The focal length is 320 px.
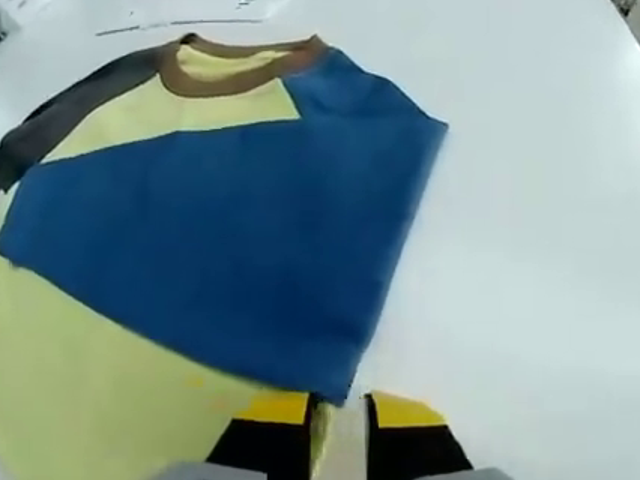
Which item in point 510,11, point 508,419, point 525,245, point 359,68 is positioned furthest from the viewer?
point 510,11

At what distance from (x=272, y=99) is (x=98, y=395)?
20.2cm

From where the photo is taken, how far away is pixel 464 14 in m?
0.21

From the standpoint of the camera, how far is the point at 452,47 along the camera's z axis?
19.6 cm

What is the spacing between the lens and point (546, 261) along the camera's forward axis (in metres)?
0.13

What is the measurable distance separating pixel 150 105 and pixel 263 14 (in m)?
0.13

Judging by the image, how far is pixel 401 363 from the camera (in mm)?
126

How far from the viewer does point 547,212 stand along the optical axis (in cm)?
14.3

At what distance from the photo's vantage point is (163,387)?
128 mm

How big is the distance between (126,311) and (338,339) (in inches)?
4.36

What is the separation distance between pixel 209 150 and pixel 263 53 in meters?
0.09

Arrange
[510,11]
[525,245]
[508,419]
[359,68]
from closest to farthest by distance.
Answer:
[508,419]
[525,245]
[359,68]
[510,11]

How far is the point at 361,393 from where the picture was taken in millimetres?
123

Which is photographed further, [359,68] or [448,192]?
[359,68]

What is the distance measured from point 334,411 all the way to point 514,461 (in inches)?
3.68

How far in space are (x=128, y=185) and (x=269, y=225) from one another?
10.1cm

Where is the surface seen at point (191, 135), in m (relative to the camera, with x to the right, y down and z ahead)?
(-0.080, -0.064, 0.177)

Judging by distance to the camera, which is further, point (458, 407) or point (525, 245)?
point (525, 245)

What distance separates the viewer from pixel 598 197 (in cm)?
14.3

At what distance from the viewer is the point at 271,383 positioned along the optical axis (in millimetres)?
121

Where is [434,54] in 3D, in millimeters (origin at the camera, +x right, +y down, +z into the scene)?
(82, -137, 192)

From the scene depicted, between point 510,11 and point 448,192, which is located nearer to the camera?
point 448,192

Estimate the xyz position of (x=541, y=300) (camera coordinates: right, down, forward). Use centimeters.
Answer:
(11.0, 3.0, 12.8)
